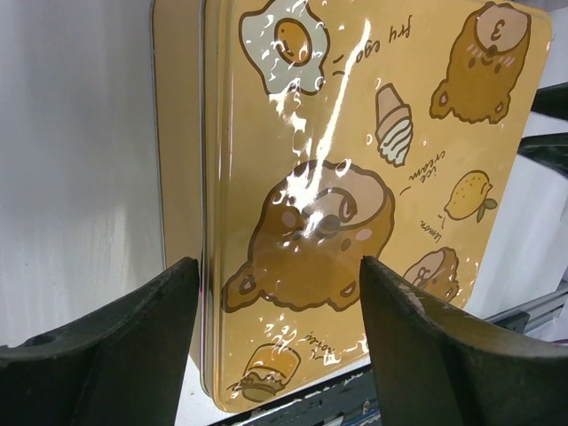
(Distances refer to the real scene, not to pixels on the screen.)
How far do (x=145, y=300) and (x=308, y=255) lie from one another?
3.07 inches

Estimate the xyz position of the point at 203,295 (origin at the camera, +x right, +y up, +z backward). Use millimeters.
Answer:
(-30, -31, -145)

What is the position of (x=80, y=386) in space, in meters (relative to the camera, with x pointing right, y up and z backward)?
(-0.033, -0.028, -0.061)

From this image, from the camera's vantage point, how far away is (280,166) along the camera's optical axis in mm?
135

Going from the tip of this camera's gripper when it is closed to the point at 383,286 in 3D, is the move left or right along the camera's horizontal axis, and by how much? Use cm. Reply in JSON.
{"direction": "right", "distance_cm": 3.1}

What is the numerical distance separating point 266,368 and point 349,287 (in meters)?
0.053

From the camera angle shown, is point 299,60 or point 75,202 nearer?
point 299,60

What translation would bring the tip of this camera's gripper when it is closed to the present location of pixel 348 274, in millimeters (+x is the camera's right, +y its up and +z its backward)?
(32, -10, -30)

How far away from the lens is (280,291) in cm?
16.0

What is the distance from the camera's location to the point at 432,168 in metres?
0.183

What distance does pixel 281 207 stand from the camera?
0.142 m

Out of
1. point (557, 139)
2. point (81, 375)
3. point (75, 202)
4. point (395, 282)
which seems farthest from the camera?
point (557, 139)

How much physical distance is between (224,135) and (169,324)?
0.192 feet

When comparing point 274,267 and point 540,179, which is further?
point 540,179

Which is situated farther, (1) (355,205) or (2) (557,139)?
(2) (557,139)

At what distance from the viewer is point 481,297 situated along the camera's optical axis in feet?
1.490

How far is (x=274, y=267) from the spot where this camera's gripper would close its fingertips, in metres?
0.005

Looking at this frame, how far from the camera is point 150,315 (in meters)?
0.093

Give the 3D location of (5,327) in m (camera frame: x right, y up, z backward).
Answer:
(-0.115, -0.047, -0.156)

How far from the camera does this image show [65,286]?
6.44 inches

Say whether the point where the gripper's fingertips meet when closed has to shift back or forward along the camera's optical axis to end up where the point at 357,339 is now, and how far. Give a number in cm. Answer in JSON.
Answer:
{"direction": "forward", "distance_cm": 5.4}

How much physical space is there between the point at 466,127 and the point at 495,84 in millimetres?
24

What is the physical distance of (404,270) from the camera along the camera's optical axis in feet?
0.667

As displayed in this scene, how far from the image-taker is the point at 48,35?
0.130 metres

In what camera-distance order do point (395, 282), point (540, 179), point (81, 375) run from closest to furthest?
point (81, 375) < point (395, 282) < point (540, 179)

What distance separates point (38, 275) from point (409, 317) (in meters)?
0.146

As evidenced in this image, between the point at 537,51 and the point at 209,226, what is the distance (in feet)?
0.598
